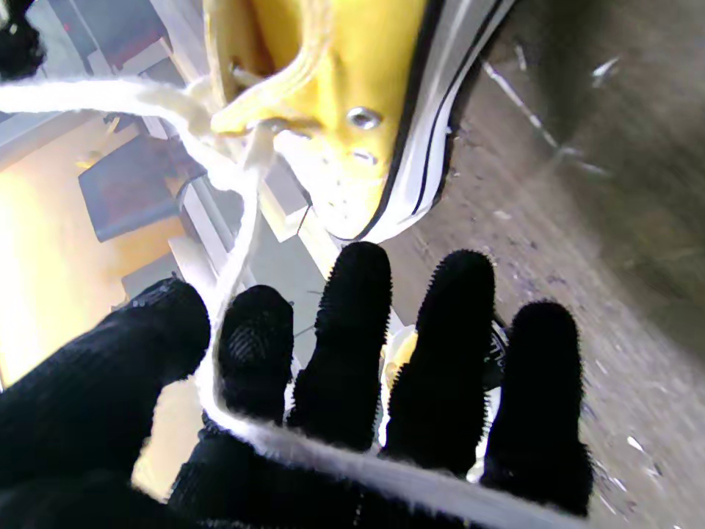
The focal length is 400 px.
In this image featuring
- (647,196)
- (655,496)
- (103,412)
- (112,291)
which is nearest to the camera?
(103,412)

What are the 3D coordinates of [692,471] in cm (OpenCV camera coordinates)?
(10.5, 6.5, 13.4)

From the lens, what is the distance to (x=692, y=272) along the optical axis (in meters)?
0.099

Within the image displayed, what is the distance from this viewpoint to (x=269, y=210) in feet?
1.905

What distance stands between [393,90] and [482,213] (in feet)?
0.286

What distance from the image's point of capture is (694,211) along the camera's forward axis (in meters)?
0.091

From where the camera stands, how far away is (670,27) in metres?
0.077

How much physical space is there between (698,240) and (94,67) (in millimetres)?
904

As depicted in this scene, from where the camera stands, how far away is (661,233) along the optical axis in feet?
0.332

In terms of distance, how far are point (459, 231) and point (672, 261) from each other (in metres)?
0.103

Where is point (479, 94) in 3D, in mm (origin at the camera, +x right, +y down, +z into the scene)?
(38, -52, 132)

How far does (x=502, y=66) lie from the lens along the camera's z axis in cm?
11.7

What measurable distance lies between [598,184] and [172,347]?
0.109 metres

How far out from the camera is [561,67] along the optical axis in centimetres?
10.1

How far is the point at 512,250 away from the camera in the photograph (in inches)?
6.52

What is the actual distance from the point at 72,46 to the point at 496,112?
36.16 inches

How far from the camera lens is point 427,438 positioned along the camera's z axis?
7.8 centimetres

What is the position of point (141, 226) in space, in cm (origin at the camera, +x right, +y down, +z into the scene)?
(-32.9, -5.9, 59.3)

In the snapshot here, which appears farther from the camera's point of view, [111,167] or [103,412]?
[111,167]

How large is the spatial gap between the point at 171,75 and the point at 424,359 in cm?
78.0

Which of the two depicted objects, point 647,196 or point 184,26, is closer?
point 647,196

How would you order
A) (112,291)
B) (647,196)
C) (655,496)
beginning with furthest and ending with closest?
(112,291), (655,496), (647,196)

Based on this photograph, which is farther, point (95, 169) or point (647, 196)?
point (95, 169)
